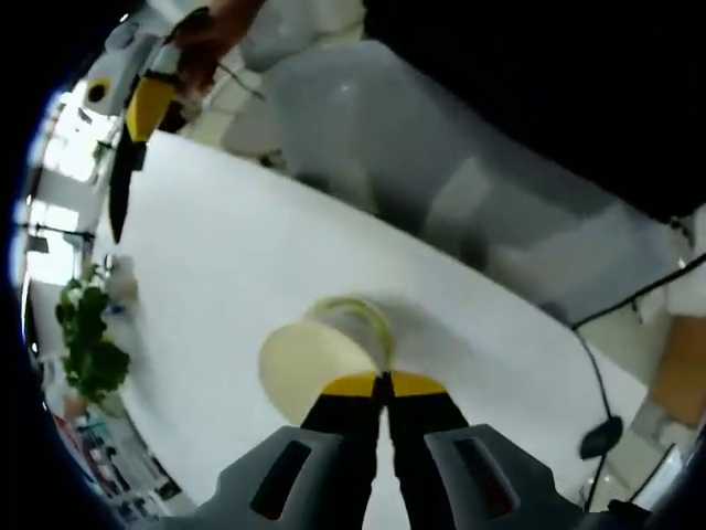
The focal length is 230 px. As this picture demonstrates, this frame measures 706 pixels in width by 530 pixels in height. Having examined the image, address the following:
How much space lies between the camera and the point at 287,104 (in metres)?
0.194

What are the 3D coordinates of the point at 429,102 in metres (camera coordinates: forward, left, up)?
(0.142, -0.040, 0.129)

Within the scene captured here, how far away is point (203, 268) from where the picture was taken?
31.1 cm

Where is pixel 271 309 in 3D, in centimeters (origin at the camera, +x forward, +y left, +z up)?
(27.8, 13.5, -4.9)

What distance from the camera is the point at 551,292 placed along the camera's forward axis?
21.1 cm

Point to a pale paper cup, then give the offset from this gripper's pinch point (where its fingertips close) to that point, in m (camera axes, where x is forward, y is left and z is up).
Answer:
[320,358], offset (-0.022, 0.024, 0.010)

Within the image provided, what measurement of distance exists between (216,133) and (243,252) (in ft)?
3.394

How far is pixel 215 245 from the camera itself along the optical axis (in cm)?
30.8

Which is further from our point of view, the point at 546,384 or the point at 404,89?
the point at 546,384

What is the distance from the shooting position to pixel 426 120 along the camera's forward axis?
159mm

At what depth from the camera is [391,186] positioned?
24.1 centimetres

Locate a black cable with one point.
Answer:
(601, 387)

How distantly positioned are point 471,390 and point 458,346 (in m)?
0.057

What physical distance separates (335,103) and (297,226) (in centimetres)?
15.7

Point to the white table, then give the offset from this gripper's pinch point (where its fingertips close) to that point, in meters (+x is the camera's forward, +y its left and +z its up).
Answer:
(232, 243), offset (0.176, 0.214, 0.092)

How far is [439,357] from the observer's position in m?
0.236

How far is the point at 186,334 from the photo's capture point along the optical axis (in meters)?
0.313

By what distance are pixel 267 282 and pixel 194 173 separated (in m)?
0.324

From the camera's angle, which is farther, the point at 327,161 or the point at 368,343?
the point at 327,161

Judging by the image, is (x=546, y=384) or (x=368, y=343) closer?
(x=368, y=343)
